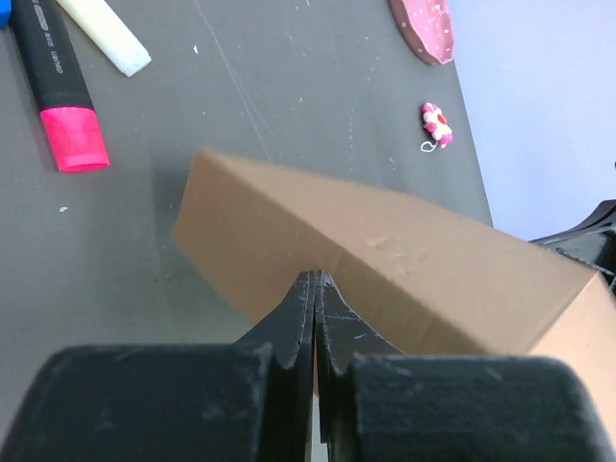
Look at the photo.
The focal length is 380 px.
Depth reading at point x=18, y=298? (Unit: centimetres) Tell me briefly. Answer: Maybe 18.5 centimeters.
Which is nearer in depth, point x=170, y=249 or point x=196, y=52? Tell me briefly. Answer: Point x=170, y=249 is nearer.
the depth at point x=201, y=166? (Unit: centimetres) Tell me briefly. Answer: 19.3 centimeters or so.
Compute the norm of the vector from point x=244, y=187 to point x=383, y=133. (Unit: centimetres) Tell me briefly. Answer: Roughly 33.7 centimeters.
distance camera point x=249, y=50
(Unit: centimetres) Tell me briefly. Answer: 33.0 centimeters, roughly.
